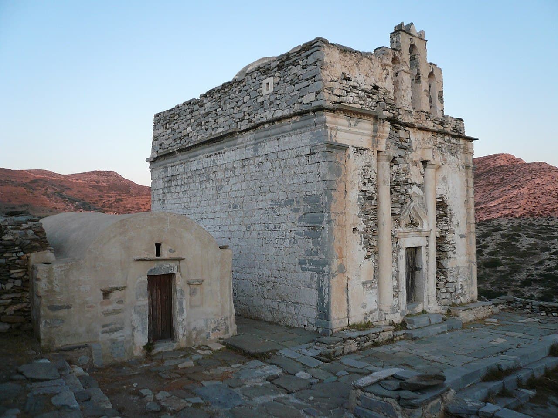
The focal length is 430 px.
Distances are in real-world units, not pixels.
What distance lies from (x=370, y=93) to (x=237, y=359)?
6.53 metres

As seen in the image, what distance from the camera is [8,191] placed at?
27172 mm

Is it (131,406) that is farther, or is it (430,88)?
(430,88)

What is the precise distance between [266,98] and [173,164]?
15.5 ft

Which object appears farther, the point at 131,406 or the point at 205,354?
the point at 205,354

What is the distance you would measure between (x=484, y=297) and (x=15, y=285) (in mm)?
14568

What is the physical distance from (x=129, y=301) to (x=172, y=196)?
6.37m

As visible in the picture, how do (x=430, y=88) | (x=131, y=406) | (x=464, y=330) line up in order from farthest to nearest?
(x=430, y=88) > (x=464, y=330) > (x=131, y=406)

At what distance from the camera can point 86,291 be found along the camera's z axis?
7340 mm

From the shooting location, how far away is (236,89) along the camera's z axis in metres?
11.3

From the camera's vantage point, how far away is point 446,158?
12.4 metres

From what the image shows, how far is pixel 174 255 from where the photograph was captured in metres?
8.33

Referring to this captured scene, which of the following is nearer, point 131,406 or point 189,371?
point 131,406

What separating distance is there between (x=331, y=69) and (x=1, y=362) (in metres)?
7.88

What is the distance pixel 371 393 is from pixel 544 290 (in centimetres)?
1490

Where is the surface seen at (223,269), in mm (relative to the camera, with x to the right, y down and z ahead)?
(-1148, 1266, 8930)

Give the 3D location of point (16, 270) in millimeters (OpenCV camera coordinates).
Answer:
(-4799, 1119, 7836)

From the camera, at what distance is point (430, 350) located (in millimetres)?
8711

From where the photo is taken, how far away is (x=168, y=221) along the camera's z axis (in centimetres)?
827

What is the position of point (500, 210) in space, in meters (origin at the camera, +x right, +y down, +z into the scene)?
(15.51, 0.14, 30.00)

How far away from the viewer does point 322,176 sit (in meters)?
9.05

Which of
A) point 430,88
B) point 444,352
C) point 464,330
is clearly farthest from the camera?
point 430,88

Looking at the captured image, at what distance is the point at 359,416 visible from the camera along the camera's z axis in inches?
222
